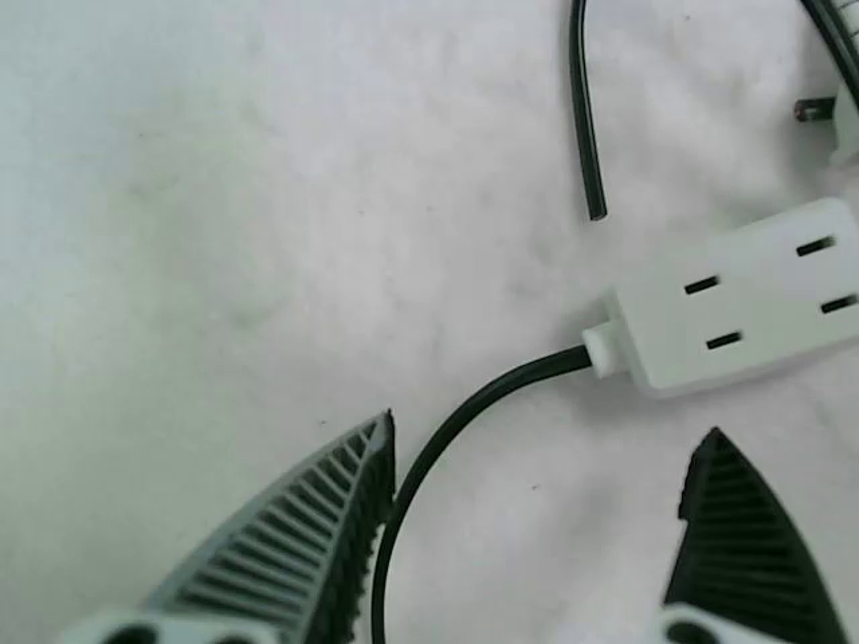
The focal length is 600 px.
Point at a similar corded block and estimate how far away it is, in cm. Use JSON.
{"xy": [736, 306], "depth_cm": 11.8}
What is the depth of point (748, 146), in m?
0.136
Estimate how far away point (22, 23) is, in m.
0.181
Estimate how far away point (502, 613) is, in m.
0.143
